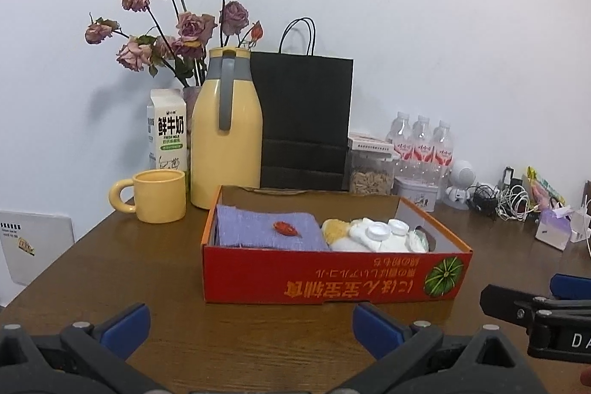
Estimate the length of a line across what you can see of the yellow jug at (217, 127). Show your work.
Physical size: about 13.0 cm
Opposite edges: (192, 127), (262, 129)
Apparent size = sqrt((262 - 192)^2 + (129 - 127)^2) = 70 px
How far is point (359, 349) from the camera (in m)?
0.28
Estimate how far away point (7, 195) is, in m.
0.93
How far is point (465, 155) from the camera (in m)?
0.75
